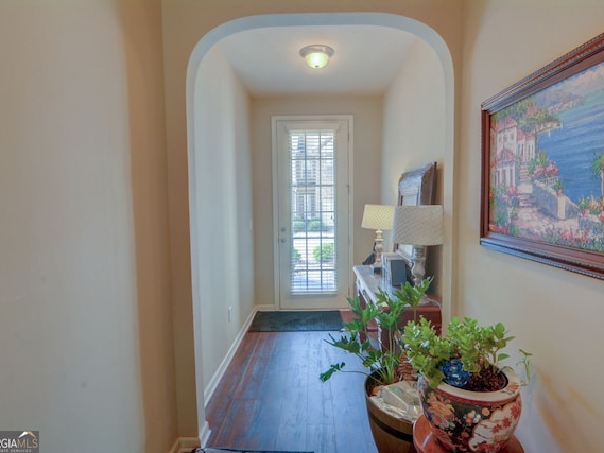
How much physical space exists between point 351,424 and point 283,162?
9.12 ft

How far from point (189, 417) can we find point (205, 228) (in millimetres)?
1127

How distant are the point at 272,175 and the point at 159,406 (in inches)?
109

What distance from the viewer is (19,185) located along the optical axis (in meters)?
0.85

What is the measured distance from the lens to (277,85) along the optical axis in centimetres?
346

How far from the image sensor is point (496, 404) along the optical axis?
848mm

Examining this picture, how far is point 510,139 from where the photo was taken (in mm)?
1099

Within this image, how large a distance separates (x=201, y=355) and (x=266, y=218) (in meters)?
2.30

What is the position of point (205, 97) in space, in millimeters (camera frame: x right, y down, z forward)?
(-669, -901, 2327)

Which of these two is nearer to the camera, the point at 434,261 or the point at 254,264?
the point at 434,261

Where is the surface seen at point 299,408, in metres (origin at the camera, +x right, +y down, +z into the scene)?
(-0.01, 1.19, 2.16)

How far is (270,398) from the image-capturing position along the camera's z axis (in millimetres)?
2282

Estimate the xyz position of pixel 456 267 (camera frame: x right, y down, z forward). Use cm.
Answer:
(75, 20, 157)

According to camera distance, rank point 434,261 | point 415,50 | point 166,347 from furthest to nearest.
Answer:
point 415,50 → point 434,261 → point 166,347

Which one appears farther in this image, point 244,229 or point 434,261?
point 244,229

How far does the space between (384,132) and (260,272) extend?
2180 mm

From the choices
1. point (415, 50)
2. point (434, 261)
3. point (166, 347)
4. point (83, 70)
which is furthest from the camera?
point (415, 50)

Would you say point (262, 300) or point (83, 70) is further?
point (262, 300)

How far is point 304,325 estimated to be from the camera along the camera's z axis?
3.58 metres

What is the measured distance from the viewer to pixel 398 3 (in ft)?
4.94

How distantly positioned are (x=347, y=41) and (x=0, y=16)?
2.18 meters

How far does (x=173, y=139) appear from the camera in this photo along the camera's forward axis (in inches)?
64.4

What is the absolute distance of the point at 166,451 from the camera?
1643mm
